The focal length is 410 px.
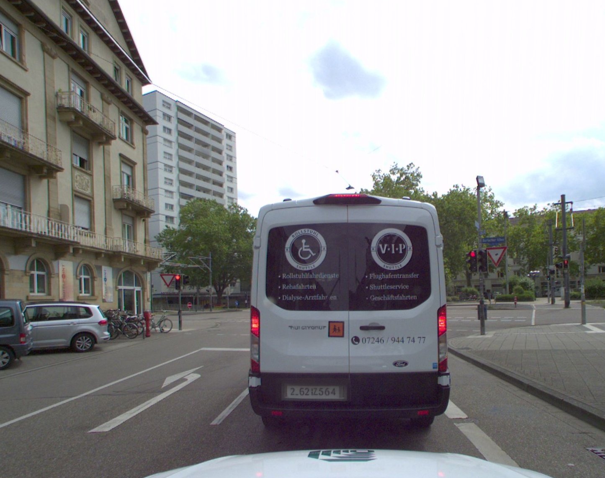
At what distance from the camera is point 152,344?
1615 centimetres

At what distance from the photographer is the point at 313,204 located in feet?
13.5

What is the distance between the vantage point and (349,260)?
392 centimetres

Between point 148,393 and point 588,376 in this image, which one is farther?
point 148,393

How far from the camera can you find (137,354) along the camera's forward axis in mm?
13044

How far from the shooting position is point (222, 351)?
12377 millimetres

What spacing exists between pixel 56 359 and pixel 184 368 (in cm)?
547

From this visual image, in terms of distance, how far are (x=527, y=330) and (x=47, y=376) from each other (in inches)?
615

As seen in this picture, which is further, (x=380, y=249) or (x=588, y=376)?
(x=588, y=376)

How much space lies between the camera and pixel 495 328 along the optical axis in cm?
1692

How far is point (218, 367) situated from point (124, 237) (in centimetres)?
2313

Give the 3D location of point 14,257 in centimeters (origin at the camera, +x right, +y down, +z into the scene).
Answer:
(-1285, 96, 1952)

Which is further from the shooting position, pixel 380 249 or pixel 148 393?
pixel 148 393

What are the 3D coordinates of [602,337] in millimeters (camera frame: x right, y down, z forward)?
(8682, 2768, 10778)

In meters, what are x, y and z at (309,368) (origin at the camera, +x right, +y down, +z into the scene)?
(0.07, 1.21, 3.72)

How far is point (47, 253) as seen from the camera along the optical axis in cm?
2162

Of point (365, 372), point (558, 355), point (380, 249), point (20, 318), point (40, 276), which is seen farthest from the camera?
point (40, 276)

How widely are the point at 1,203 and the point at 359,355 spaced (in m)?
21.4

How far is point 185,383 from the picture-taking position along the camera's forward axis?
7.53 meters

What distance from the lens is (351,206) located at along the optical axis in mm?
4057

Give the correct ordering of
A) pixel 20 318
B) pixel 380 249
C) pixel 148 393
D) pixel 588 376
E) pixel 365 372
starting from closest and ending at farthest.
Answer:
pixel 365 372, pixel 380 249, pixel 588 376, pixel 148 393, pixel 20 318

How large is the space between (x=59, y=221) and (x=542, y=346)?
2314 centimetres

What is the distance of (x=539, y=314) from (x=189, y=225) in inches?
2651
